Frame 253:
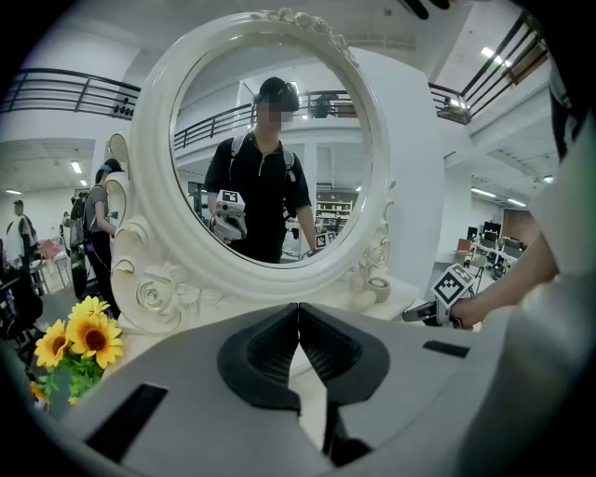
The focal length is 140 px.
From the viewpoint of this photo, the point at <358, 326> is 7 cm away.
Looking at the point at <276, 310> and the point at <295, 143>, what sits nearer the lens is the point at <276, 310>.
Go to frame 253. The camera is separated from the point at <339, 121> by 224 cm.
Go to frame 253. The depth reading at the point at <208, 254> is 17 cm.
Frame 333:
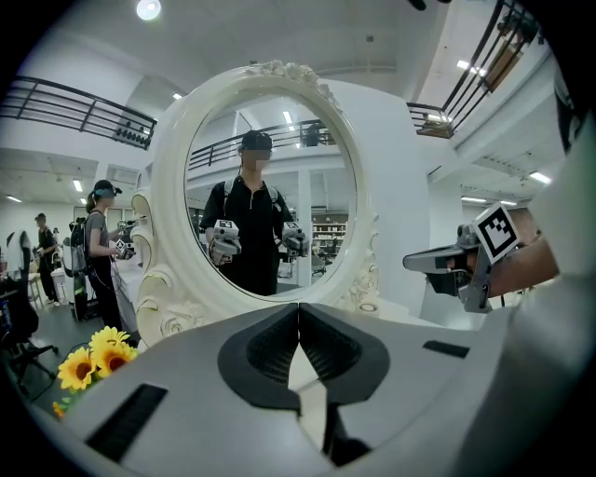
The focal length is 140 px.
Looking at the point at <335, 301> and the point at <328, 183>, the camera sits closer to the point at <335, 301>.
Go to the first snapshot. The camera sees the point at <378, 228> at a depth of 36 cm.
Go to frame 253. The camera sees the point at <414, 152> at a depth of 51 cm.
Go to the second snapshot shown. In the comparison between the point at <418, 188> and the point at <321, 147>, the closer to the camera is the point at <418, 188>.
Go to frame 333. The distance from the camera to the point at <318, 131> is 281 cm.
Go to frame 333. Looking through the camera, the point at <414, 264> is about 19 cm away.
